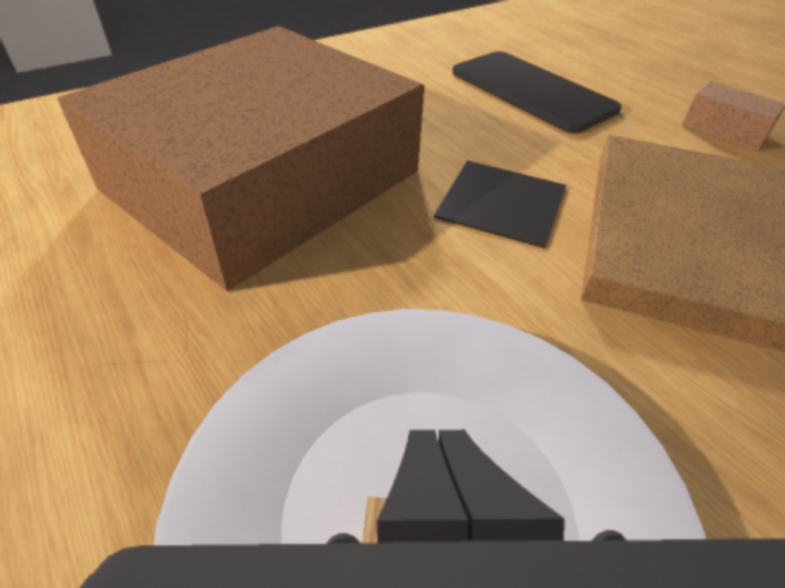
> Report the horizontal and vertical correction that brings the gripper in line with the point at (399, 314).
Move the gripper 0.3in to the left and 0.0in up.
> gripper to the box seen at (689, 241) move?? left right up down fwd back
Roughly 6.8in to the right, 1.5in up and 7.9in forward.
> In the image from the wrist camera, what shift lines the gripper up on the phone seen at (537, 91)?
Shift 4.9in to the right and 6.6in up.
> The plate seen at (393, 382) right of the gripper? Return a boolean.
False
